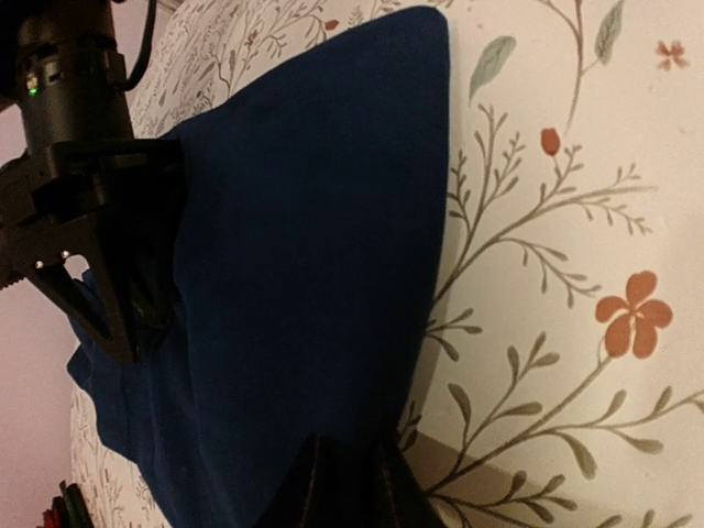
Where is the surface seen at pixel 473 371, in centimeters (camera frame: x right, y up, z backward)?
(3.1, -2.8, -8.6)

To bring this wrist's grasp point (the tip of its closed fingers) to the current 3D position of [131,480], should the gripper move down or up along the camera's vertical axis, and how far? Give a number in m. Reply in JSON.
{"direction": "down", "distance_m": 0.115}

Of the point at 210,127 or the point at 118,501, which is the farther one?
the point at 118,501

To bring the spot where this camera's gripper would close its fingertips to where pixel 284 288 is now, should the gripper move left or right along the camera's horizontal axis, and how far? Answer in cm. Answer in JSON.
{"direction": "left", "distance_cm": 2.2}

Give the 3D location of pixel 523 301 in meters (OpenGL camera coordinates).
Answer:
(0.041, -0.010, -0.082)

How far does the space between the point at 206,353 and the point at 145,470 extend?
11.1 cm

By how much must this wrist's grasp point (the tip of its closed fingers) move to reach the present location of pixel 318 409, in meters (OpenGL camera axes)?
(-0.009, 0.008, -0.010)

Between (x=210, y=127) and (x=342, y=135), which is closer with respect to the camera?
(x=342, y=135)

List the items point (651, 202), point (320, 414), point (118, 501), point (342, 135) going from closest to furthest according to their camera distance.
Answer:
point (651, 202) → point (320, 414) → point (342, 135) → point (118, 501)

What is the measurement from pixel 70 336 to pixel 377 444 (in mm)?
551

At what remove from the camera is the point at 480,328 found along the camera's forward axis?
3.46 inches

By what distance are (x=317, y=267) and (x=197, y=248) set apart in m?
0.08

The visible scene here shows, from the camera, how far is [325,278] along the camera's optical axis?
116 millimetres

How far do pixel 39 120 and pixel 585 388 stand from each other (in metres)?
0.21

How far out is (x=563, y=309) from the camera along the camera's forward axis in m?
0.07

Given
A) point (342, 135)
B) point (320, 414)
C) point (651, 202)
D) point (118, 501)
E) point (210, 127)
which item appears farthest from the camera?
point (118, 501)

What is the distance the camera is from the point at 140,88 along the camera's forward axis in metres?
0.49

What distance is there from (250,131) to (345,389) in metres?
0.12

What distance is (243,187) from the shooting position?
15.4 cm

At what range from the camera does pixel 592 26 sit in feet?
0.26

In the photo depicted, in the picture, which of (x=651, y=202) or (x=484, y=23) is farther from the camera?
(x=484, y=23)

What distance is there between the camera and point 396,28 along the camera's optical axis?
0.12 m

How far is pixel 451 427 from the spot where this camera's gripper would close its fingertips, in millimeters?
28

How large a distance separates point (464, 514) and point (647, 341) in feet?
0.20

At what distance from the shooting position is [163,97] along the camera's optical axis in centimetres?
34.9

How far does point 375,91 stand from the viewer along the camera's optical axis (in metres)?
0.12

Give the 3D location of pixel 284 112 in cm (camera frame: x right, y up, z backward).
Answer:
(-2.8, 6.3, -15.2)
